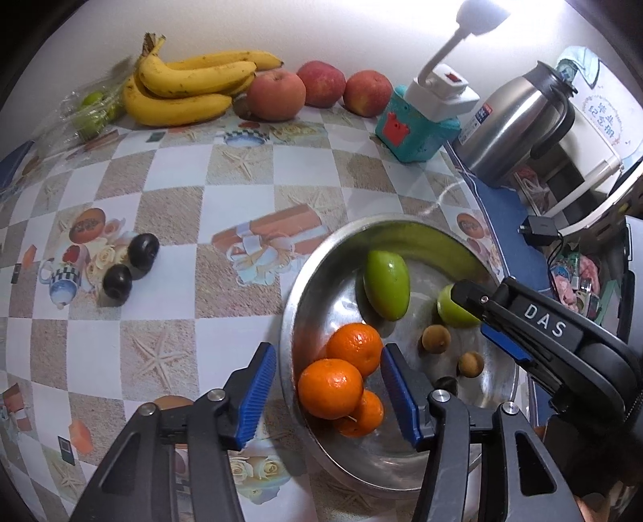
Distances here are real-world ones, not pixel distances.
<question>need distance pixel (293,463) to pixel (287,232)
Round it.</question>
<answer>18 centimeters</answer>
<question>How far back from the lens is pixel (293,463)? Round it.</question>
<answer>14 centimeters</answer>
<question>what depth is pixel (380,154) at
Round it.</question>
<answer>28 centimeters</answer>
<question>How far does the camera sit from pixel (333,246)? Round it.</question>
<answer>17 centimeters</answer>
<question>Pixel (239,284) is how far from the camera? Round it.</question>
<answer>18 centimeters</answer>
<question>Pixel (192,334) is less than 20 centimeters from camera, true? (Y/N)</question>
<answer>Y</answer>
